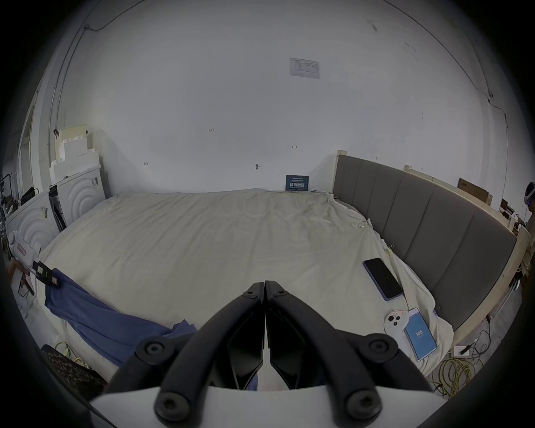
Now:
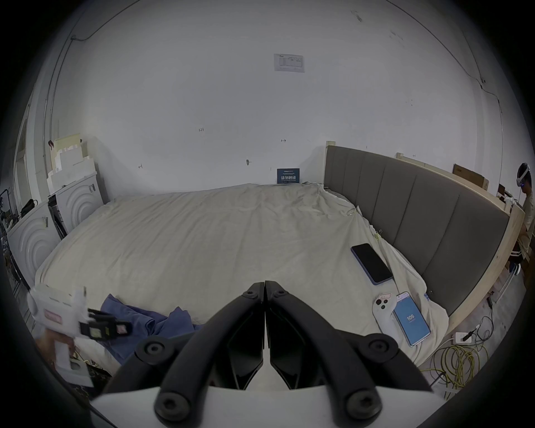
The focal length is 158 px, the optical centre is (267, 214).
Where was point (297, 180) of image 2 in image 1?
[305, 188]
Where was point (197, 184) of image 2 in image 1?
[203, 185]
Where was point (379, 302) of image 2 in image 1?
[391, 318]
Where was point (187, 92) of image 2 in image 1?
[199, 91]
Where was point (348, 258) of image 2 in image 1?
[360, 273]
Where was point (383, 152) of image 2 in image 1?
[392, 164]
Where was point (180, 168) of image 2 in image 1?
[186, 168]
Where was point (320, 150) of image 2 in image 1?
[331, 159]
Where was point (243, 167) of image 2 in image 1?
[252, 171]
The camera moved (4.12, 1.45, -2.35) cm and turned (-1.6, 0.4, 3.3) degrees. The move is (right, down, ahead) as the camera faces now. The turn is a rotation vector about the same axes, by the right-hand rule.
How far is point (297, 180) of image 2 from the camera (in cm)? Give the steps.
Same point in image 1: (305, 188)
Lens distortion: small
With the camera's turn undone = (305, 188) rotated by (1.6, -0.4, -3.3) degrees = (302, 181)
Parallax in x = 302 - 297 = 5 px, too small to triangulate
Estimated depth ~ 123.6 cm
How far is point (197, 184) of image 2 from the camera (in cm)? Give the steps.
Same point in image 1: (203, 185)
Lens distortion: too large to triangulate
Estimated depth ~ 119.2 cm
